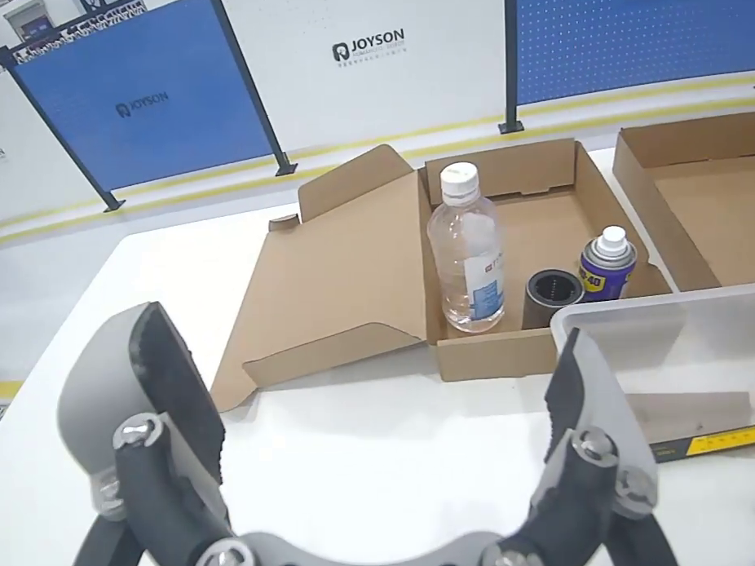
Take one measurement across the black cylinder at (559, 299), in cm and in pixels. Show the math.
Physical size ≈ 4.7 cm
Edge pixels: (525, 299), (580, 299)
Apparent size = 580 - 525 = 55 px
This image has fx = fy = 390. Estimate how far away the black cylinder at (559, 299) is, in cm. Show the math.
Distance = focal length · physical size / apparent size = 390 · 4.7 / 55 = 33.3 cm
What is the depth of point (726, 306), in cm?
29.0
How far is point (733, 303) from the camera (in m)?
0.29
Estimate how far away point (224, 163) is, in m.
2.77
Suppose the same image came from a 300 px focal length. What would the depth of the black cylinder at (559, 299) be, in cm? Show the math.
Distance = focal length · physical size / apparent size = 300 · 4.7 / 55 = 25.6 cm
